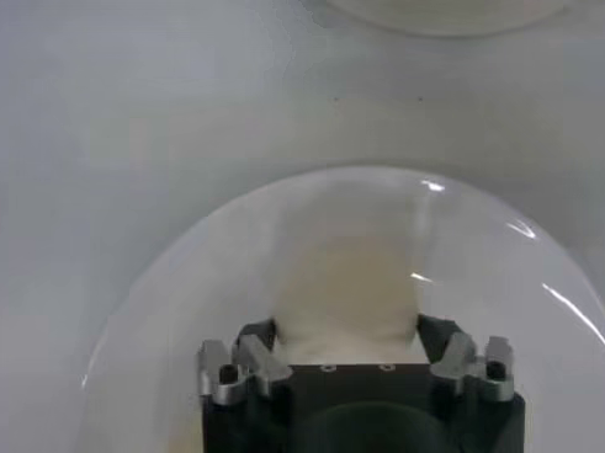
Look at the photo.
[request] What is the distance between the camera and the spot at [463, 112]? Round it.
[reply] 24 cm
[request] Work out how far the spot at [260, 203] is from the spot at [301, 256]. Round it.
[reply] 4 cm
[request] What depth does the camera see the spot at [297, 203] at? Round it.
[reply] 22 cm
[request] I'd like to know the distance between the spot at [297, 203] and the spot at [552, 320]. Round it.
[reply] 16 cm
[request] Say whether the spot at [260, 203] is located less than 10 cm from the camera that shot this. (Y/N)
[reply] N
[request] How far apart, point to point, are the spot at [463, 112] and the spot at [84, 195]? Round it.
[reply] 23 cm
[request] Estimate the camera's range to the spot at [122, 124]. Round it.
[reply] 24 cm
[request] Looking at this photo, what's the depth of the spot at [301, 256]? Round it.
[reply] 23 cm
